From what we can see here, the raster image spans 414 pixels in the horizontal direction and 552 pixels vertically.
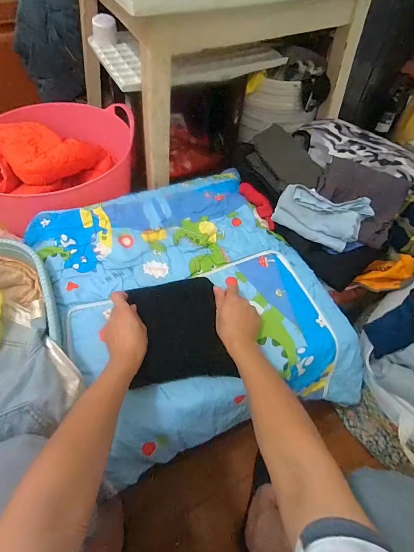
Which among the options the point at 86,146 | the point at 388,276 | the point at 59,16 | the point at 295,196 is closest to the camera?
the point at 295,196

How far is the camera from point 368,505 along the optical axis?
0.37 metres

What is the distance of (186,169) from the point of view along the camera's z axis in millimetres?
1059

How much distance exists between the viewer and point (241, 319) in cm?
52.6

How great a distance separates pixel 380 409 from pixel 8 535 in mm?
646

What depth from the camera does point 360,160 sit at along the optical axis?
768 mm

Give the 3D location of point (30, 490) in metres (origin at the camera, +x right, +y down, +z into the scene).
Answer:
(-0.154, 0.186, 0.273)

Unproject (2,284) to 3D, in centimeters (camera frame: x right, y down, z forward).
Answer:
(-42.1, 1.7, 61.9)

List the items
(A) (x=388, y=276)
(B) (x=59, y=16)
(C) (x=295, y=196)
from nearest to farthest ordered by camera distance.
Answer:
(C) (x=295, y=196) < (A) (x=388, y=276) < (B) (x=59, y=16)

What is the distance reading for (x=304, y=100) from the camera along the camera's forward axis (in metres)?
0.95

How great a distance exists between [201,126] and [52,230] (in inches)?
25.19

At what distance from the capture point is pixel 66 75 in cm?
109.9

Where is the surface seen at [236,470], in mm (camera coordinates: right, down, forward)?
(63, 435, 737)

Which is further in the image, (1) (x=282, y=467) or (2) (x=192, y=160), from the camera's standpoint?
(2) (x=192, y=160)

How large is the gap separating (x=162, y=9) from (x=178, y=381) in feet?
2.13

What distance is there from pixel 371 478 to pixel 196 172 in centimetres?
92.6

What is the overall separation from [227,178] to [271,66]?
341 mm

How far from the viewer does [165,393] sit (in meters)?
0.51

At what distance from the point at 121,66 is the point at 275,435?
867mm

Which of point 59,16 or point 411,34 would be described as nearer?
point 59,16

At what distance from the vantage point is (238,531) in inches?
26.91

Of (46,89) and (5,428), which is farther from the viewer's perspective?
(46,89)

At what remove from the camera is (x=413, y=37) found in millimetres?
1165
